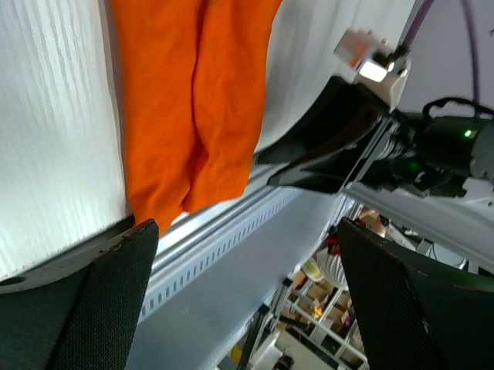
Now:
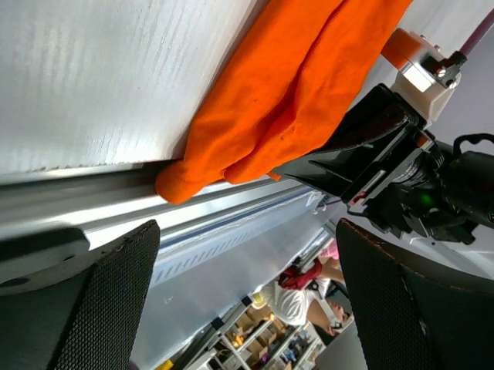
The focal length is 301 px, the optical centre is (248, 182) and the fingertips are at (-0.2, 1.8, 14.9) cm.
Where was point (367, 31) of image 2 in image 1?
[237, 64]
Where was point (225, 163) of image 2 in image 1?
[174, 204]
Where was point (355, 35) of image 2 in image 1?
[229, 71]
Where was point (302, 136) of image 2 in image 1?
[230, 153]
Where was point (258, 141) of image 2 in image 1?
[191, 178]
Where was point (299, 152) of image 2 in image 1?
[237, 165]
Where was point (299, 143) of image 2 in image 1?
[231, 159]
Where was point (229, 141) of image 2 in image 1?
[166, 191]
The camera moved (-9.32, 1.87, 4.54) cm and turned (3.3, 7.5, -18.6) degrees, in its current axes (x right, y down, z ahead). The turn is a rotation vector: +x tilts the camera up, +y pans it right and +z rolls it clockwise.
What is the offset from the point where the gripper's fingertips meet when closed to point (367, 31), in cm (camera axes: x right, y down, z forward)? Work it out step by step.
Same point in image 1: (237, 64)
Lens distortion: small
Corrected for the turn = (237, 64) rotated by (-3.3, -7.5, 18.6) degrees = (234, 79)
Shift in x = 234 - 367 = -133 px
Pixels from centre = 234 - 248 = -14 px
Depth = (focal length * move right - pixels from centre * move ahead) / shift = (301 * (-9.32) - (-14) * 4.54) / (-133) = (-2805.32 - (-63.56)) / (-133) = -2741.76 / (-133) = 20.6 cm
Right of the camera = (x - centre x) * depth / focal length = (367 - 248) * 20.6 / 301 = 8.1 cm
Down from the camera = (y - centre y) * depth / focal length = (31 - 182) * 20.6 / 301 = -10.3 cm
Offset = (right, down, depth) - fingertips = (8.1, -10.3, 20.6) - (-0.2, 1.8, 14.9) = (8.3, -12.1, 5.7) cm
Is that point where the fingertips would close? no
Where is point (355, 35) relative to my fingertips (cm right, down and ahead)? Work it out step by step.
Same point in image 1: (229, 71)
Lens distortion: small
Corrected for the turn = (229, 71) rotated by (-3.3, -7.5, 18.6) degrees = (224, 83)
Shift in x = 224 - 355 = -131 px
Pixels from centre = 224 - 248 = -24 px
Depth = (focal length * move right - pixels from centre * move ahead) / shift = (301 * (-9.32) - (-24) * 4.54) / (-131) = (-2805.32 - (-108.96)) / (-131) = -2696.36 / (-131) = 20.6 cm
Right of the camera: about 7.4 cm
Down from the camera: about -10.2 cm
Offset = (right, down, depth) - fingertips = (7.4, -10.2, 20.6) - (-0.2, 1.8, 14.9) = (7.6, -12.0, 5.7) cm
Is that point where the fingertips would close? no
